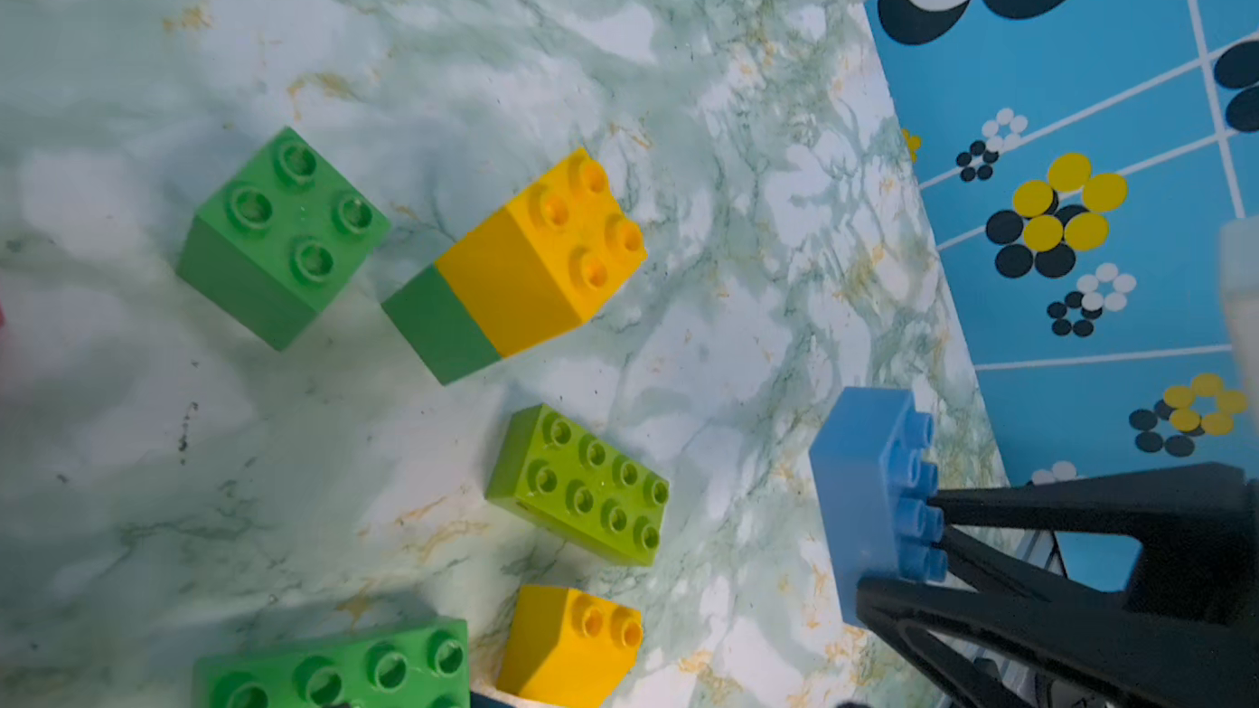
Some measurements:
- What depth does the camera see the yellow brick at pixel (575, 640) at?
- Approx. 0.183 m
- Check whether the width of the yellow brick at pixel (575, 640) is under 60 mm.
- Yes
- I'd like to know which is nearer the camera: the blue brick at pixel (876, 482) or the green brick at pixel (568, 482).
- The blue brick
